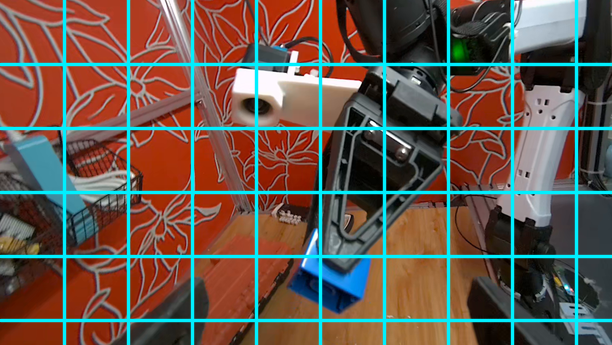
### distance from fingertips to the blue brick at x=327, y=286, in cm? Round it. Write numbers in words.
four centimetres

